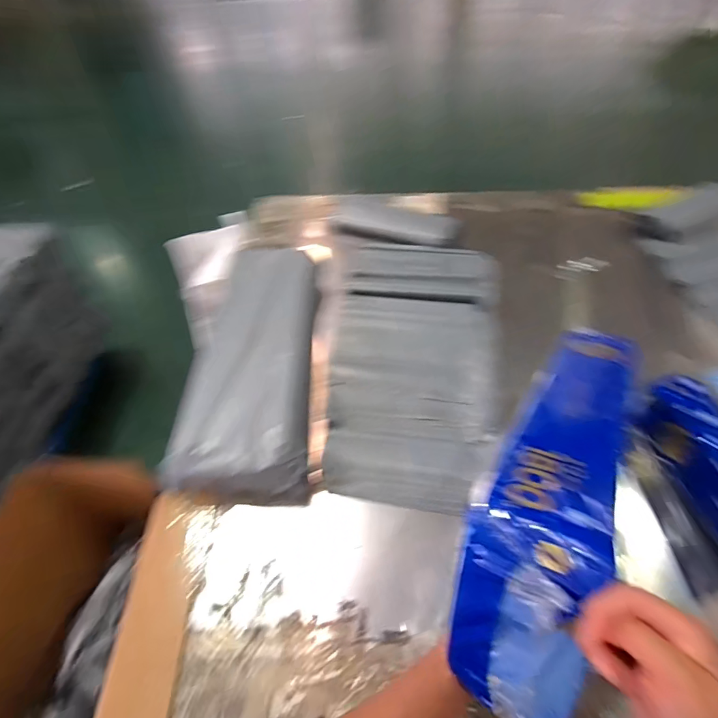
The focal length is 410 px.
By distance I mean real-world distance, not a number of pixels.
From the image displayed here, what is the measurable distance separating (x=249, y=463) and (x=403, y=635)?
359 mm

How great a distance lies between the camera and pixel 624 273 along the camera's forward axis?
3.965 feet

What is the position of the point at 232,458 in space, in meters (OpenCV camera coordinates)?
(-0.213, 0.166, 0.694)

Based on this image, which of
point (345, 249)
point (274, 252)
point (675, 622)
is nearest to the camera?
point (675, 622)

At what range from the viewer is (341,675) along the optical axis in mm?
612

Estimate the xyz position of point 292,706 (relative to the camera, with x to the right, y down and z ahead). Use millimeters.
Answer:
(-94, 487, 593)

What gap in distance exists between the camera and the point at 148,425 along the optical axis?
6.493 feet

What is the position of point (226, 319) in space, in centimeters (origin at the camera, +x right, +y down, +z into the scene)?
(-29.4, -8.9, 90.1)

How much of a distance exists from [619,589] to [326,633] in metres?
0.51

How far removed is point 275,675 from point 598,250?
1403 mm

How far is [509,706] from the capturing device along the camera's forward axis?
36.8 cm

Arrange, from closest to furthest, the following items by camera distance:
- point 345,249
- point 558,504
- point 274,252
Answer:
point 558,504, point 274,252, point 345,249

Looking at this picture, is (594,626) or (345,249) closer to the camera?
(594,626)

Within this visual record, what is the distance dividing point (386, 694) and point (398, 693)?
0.46 inches

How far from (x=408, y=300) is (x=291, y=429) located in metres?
0.50

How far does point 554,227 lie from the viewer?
4.676ft

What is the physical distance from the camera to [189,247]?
1376 millimetres

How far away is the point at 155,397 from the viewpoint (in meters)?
2.00

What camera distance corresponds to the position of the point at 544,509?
0.34 metres

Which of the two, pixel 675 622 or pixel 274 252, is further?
pixel 274 252

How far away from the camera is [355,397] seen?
877mm

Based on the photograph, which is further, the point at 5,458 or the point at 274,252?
the point at 5,458

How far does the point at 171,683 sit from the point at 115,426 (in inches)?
58.41
